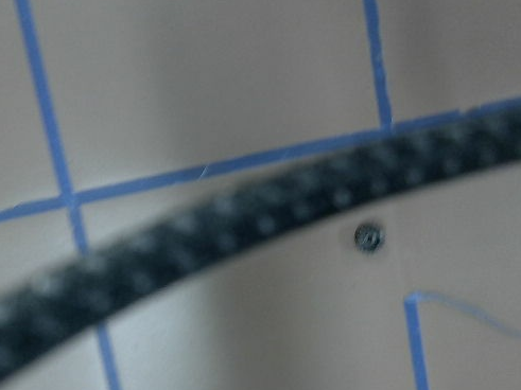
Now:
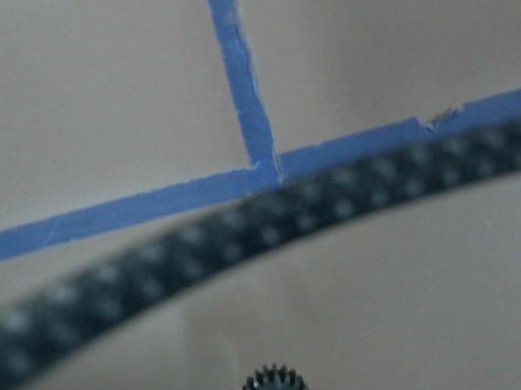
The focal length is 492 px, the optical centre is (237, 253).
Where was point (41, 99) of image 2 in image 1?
[287, 90]
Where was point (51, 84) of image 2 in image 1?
[292, 83]
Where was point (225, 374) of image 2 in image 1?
[357, 226]
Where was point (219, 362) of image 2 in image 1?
[355, 220]
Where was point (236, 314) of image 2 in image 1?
hidden
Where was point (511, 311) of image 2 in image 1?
[496, 204]
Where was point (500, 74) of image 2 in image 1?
[499, 91]
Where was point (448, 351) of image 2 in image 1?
[464, 222]
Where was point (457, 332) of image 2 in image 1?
[469, 212]
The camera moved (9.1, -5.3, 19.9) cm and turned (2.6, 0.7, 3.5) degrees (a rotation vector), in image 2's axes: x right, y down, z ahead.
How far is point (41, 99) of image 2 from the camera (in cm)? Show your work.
Same point in image 1: (287, 90)
Lens distortion: small
With the camera's turn undone = (287, 90) rotated by (-2.6, -0.7, -3.5) degrees = (271, 112)
Disparity in x = 271 - 41 = 230 px
Pixels from centre = 271 - 237 = 34 px
Depth = (focal length × move right - pixels from centre × move ahead) / disparity = (492 × 9.1 - 34 × 19.9) / 230 = (4477.2 - 676.6) / 230 = 3800.6 / 230 = 16.5 cm
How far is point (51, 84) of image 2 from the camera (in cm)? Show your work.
Same point in image 1: (292, 83)
Lens distortion: small
With the camera's turn undone = (292, 83) rotated by (-2.6, -0.7, -3.5) degrees = (276, 105)
Disparity in x = 276 - 51 = 225 px
Pixels from centre = 276 - 237 = 39 px
Depth = (focal length × move right - pixels from centre × move ahead) / disparity = (492 × 9.1 - 39 × 19.9) / 225 = (4477.2 - 776.1) / 225 = 3701.1 / 225 = 16.4 cm
